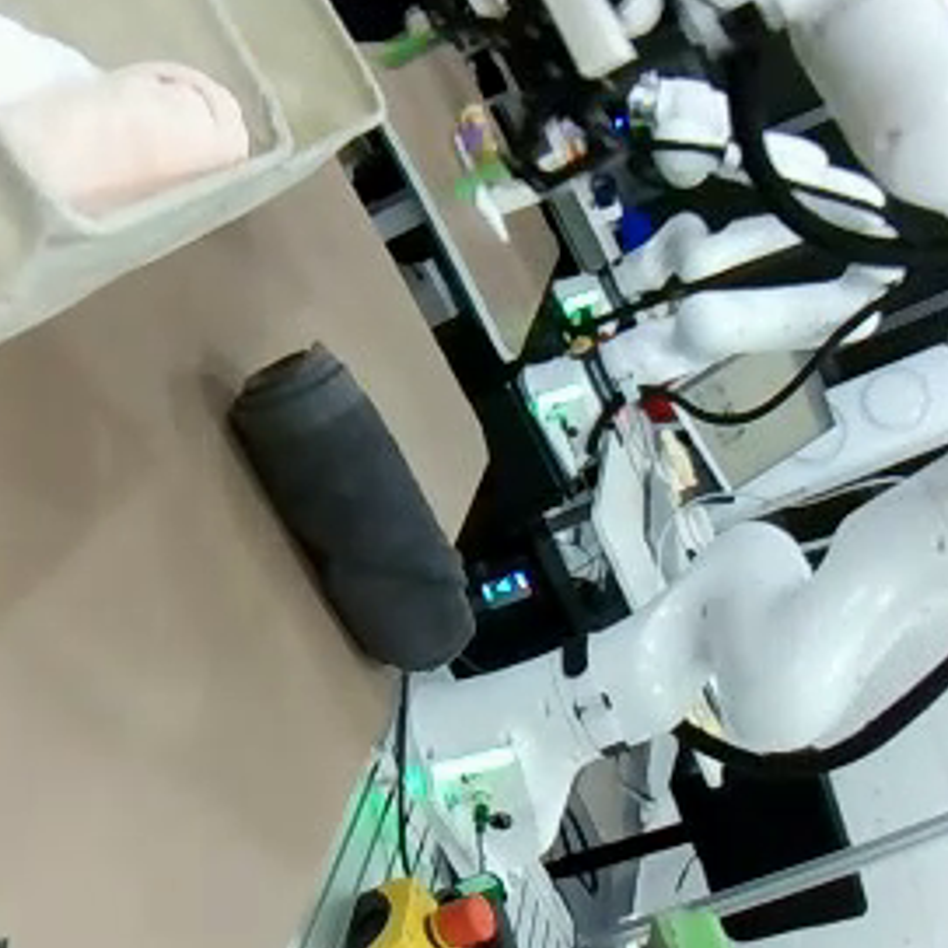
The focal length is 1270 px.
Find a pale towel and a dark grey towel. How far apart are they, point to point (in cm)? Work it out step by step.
Pale towel: at (110, 110), depth: about 48.1 cm
Dark grey towel: at (348, 501), depth: about 72.6 cm
Gap across the image: about 17.2 cm
Depth gap = 72.6 - 48.1 = 24.5 cm
Distance = sqrt(gap across the image^2 + depth gap^2) = sqrt(17.2^2 + 24.5^2) = 29.9 cm
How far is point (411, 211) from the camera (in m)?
2.168
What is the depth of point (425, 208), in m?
2.001
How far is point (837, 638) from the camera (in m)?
0.933
